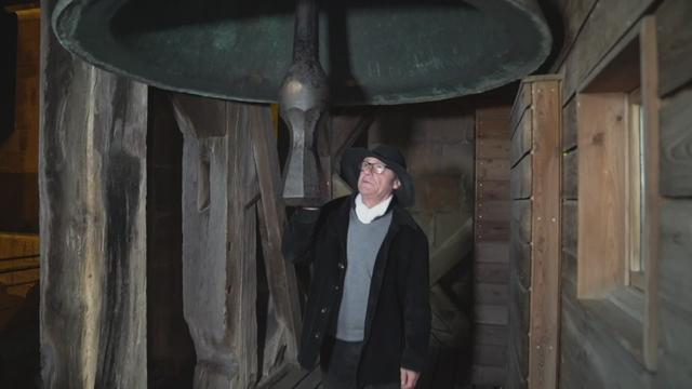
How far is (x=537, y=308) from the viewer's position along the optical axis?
2.43m

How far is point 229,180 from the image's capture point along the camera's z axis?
3.17 m

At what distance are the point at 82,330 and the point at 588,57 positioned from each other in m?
1.98

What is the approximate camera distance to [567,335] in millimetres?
2234

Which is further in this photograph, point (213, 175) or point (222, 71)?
point (213, 175)

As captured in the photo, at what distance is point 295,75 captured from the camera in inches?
42.1

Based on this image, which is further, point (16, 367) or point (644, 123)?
point (16, 367)

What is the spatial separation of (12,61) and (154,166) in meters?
3.88

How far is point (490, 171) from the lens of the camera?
4520 millimetres

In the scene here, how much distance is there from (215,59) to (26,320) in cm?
561

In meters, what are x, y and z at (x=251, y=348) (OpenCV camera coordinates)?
(-0.58, 0.95, 3.38)

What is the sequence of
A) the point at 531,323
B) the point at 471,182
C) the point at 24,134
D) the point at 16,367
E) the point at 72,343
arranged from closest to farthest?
the point at 72,343 < the point at 531,323 < the point at 16,367 < the point at 471,182 < the point at 24,134

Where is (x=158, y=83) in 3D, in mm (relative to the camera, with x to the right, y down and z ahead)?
(-460, -272, 1349)

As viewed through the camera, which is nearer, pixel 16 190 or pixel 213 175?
pixel 213 175

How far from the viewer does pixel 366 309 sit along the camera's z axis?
248cm

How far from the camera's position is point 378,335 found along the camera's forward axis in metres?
2.50

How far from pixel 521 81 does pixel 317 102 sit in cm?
187

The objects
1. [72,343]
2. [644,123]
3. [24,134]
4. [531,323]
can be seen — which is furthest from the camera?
[24,134]

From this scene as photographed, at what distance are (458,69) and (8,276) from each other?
7.48 m

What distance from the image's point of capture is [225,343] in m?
3.21

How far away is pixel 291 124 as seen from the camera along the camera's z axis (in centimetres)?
106

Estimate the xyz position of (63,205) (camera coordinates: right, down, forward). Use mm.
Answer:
(-989, 40, 1923)

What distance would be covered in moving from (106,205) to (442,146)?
14.4 ft
